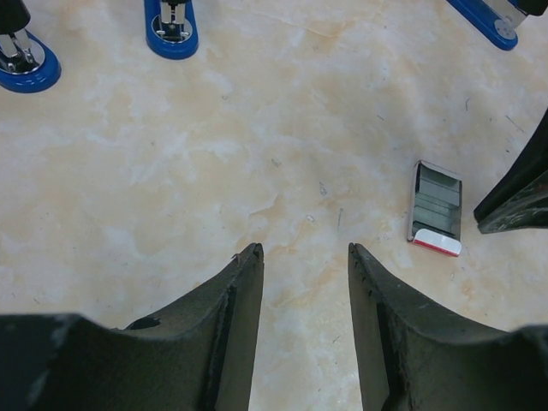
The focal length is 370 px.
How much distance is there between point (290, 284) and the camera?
23.5 centimetres

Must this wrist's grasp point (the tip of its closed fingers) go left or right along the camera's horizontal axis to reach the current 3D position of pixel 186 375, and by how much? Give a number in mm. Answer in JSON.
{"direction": "left", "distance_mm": 25}

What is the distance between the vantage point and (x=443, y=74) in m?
0.345

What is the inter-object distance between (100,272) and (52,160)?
76 mm

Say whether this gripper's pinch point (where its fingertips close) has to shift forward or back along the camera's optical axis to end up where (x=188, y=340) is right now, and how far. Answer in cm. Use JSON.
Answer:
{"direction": "back", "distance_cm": 9.2}

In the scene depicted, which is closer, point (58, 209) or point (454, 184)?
point (58, 209)

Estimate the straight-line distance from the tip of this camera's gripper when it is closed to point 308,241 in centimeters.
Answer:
10.0

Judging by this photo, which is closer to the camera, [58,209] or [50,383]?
[50,383]

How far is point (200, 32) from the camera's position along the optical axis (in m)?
0.295

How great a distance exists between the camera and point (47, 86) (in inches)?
9.71

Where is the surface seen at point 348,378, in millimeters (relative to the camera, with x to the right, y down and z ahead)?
(45, 105, 221)

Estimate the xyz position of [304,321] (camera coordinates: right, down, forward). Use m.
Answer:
(0.019, 0.072, 0.228)

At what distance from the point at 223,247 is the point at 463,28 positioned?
0.354 m

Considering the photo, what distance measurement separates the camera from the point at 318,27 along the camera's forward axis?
1.076ft

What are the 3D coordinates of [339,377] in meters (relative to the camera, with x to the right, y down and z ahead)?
(0.040, 0.104, 0.220)

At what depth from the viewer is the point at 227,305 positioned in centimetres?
8.7

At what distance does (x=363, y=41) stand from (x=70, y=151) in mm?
258

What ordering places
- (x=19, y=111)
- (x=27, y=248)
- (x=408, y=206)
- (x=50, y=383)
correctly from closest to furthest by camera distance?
(x=50, y=383) < (x=27, y=248) < (x=19, y=111) < (x=408, y=206)

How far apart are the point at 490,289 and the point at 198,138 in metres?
0.242

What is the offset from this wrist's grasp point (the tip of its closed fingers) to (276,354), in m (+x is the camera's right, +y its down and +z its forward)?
(-0.011, 0.068, 0.069)

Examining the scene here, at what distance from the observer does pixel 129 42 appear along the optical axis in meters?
0.275

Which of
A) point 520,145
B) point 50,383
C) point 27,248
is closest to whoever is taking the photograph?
point 50,383

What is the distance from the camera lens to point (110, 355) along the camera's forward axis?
0.040 m

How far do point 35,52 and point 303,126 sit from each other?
18.0 cm

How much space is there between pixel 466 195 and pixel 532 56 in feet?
0.759

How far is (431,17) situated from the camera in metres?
0.374

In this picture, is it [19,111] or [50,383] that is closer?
[50,383]
